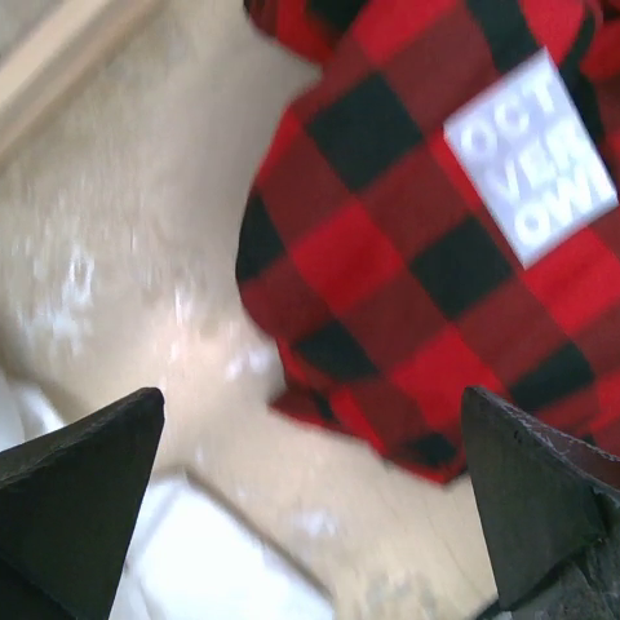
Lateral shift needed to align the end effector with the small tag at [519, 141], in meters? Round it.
0.08 right

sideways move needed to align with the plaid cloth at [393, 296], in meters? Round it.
0.03 right

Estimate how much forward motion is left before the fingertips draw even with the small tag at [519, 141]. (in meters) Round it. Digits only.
0.11

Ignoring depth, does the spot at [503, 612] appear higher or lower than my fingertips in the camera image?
lower

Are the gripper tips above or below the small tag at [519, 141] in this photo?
below

